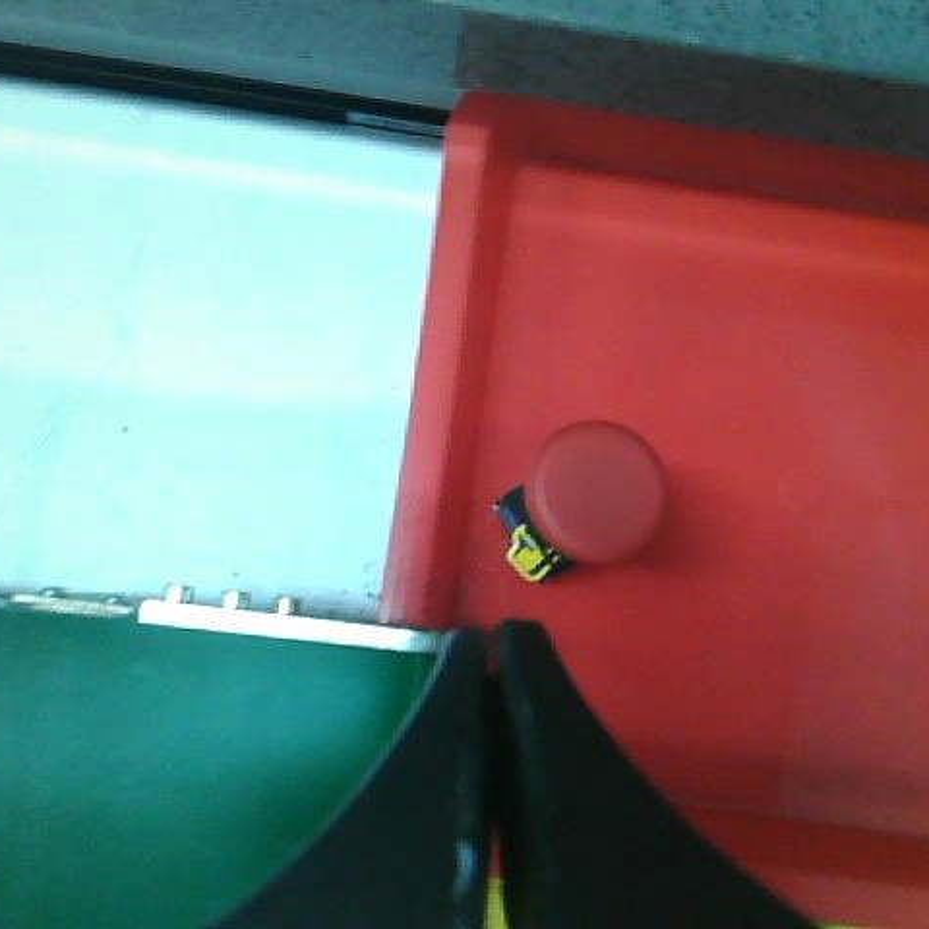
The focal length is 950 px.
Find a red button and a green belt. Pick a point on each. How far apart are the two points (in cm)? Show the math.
Red button: pixel (599, 488), depth ~ 25.1 cm
Green belt: pixel (113, 775), depth ~ 23.6 cm
Gap across the image ~ 14.0 cm
Depth gap = 25.1 - 23.6 = 1.5 cm
Distance = sqrt(gap across the image**2 + depth gap**2) = sqrt(14.0**2 + 1.5**2) = 14.1 cm
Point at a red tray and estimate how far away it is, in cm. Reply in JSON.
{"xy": [885, 639], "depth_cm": 32.2}
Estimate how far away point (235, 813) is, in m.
0.24
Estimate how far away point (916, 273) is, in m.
0.35
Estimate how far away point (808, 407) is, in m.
0.34
